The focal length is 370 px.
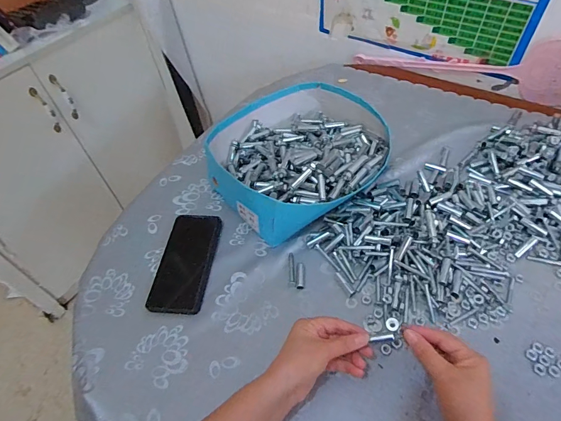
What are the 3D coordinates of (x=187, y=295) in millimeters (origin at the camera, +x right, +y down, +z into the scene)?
(-134, 123, 543)

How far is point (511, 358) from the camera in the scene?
17.48 inches

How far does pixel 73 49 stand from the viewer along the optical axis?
1.064 metres

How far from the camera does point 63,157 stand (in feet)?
3.767

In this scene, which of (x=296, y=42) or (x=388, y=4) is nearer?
(x=388, y=4)

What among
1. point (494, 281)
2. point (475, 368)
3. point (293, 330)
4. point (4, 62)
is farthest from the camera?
point (4, 62)

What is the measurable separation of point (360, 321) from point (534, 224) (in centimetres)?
31.4

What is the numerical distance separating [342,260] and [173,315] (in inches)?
10.03

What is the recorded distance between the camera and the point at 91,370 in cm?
48.9

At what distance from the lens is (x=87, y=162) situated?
3.985 feet

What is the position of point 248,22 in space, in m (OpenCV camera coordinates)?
(-0.091, -0.546, 1.079)

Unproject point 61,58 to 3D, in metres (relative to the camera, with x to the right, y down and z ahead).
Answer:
(-0.598, -0.416, 1.048)

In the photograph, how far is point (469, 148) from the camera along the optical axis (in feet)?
2.206

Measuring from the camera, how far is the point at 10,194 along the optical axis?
1060 millimetres

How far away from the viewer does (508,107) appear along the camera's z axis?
0.749m

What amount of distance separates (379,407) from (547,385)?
0.203m

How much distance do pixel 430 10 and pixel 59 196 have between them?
1.141 metres

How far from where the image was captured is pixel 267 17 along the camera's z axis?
1.033 metres

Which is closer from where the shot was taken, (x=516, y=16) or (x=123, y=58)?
(x=516, y=16)

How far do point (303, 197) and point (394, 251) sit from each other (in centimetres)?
15.6

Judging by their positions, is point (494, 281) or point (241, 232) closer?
point (494, 281)

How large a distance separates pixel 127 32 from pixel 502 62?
1.044 metres

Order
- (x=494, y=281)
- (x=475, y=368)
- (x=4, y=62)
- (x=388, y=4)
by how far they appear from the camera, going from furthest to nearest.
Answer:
(x=4, y=62)
(x=388, y=4)
(x=494, y=281)
(x=475, y=368)
